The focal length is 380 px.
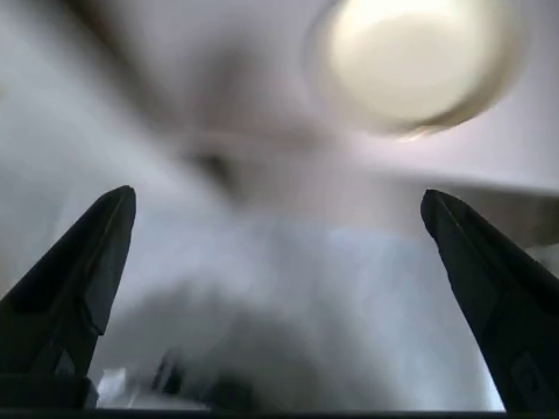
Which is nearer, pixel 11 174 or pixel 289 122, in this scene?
pixel 289 122

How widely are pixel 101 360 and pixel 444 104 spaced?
747 millimetres

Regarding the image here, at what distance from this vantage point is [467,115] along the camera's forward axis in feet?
1.074

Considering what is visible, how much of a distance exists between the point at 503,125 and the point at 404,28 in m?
0.122

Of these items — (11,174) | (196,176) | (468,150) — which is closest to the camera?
(468,150)

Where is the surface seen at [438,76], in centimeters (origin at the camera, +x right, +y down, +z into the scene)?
(13.8, -11.6, 33.9)

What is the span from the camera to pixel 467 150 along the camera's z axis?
321 mm

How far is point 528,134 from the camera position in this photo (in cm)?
31.6

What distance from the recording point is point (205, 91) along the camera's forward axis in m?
0.364

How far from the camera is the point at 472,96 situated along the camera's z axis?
1.084 ft

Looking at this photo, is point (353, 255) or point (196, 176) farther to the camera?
point (353, 255)

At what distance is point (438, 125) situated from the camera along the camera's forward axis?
33.1 cm

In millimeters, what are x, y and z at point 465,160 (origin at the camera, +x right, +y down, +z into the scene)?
(151, -40, 320)

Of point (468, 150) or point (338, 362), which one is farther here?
point (338, 362)

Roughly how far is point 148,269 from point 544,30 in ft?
2.287

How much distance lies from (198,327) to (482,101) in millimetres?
598

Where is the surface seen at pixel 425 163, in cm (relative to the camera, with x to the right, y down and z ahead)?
(12.1, -3.8, 32.4)

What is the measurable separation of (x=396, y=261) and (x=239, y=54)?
0.476 m

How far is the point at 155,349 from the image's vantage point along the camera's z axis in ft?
2.367

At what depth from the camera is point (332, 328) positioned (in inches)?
27.05

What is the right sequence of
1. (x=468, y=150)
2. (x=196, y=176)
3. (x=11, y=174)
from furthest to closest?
(x=11, y=174)
(x=196, y=176)
(x=468, y=150)

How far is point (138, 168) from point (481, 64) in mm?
365

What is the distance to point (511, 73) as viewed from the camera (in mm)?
329
